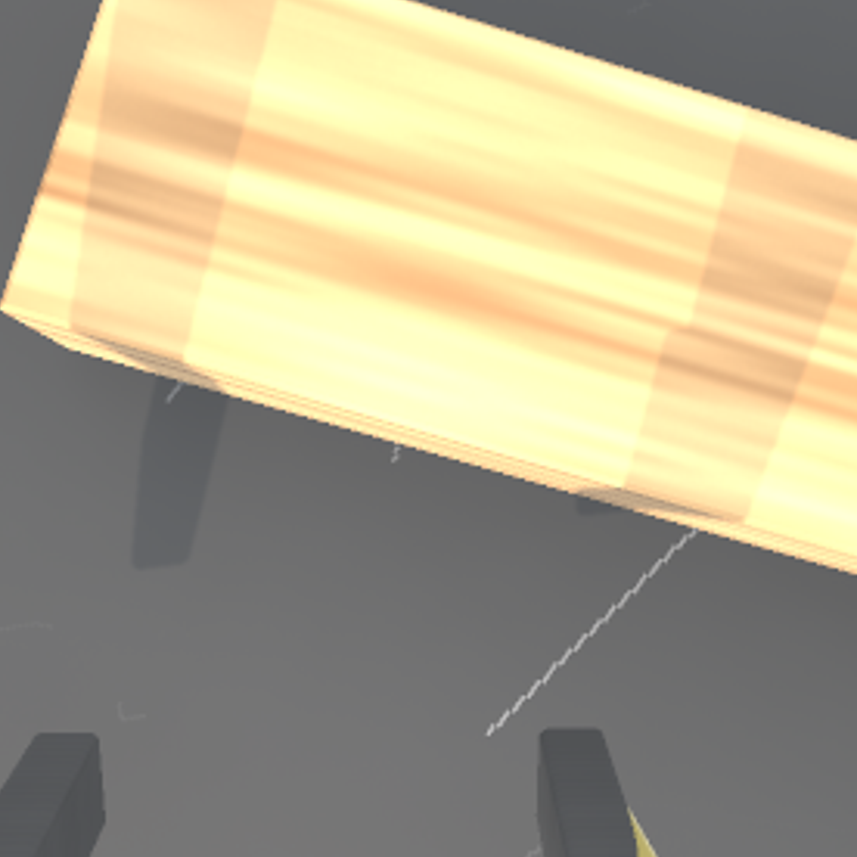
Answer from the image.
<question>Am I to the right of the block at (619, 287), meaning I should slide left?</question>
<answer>No.</answer>
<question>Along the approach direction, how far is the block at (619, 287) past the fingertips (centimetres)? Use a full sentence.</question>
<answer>The gripper's remaining advance to be level with the block at (619, 287) is 1.2 centimetres.</answer>
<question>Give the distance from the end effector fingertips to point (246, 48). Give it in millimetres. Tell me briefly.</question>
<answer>Point (246, 48) sits 82 millimetres from the gripper's fingertips.</answer>
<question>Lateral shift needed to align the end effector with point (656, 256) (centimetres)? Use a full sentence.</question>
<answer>The lateral shift required before the jaws line up with point (656, 256) is 3.8 centimetres to the right.</answer>
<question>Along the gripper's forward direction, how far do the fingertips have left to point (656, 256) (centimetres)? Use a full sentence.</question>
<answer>Moving straight along its axis, the tool tip reaches the level of point (656, 256) after 1.3 centimetres.</answer>
